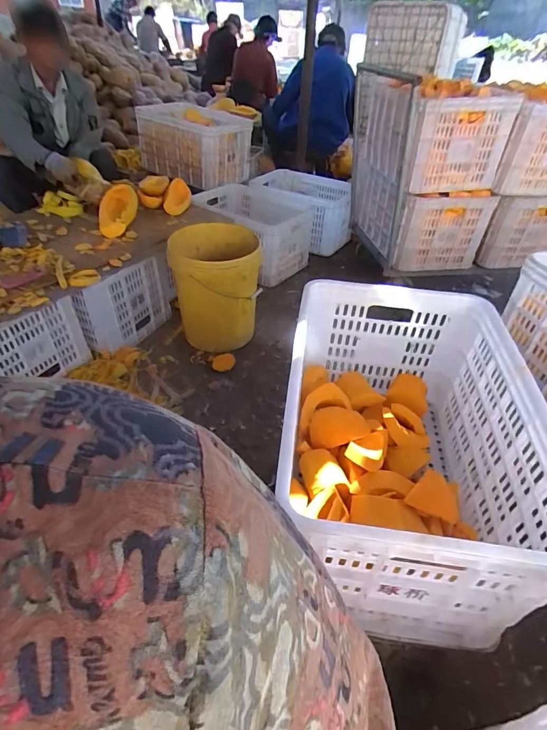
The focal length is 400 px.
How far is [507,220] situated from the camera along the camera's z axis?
1.515 meters

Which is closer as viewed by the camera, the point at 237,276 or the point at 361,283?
the point at 361,283

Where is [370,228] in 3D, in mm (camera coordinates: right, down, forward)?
(422, -592, 1735)

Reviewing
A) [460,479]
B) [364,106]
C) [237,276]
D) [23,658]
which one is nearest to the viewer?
[23,658]

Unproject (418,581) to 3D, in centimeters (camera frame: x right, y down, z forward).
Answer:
(17.7, 26.4, 48.9)

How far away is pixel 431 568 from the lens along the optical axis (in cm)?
46.5

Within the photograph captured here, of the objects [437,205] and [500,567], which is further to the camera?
[437,205]

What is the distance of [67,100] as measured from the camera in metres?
1.661

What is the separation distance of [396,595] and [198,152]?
1890 millimetres

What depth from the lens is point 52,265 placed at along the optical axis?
1240 mm

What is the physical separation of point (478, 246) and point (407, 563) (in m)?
1.462

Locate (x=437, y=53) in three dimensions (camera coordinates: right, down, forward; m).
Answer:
(0.675, -1.282, 1.649)

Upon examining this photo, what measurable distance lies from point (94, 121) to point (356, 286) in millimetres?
1629

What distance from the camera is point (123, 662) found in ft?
0.396

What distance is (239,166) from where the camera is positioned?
202.1 cm

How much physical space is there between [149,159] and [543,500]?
2.128 meters

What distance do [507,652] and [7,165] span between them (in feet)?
8.907

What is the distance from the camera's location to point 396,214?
1.512 m

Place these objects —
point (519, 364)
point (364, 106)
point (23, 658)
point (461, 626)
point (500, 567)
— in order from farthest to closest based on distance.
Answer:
1. point (364, 106)
2. point (519, 364)
3. point (461, 626)
4. point (500, 567)
5. point (23, 658)

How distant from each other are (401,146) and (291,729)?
5.249 ft

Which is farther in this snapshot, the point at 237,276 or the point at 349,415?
the point at 237,276

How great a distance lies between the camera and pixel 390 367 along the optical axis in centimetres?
91.0

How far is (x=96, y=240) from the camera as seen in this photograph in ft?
4.538
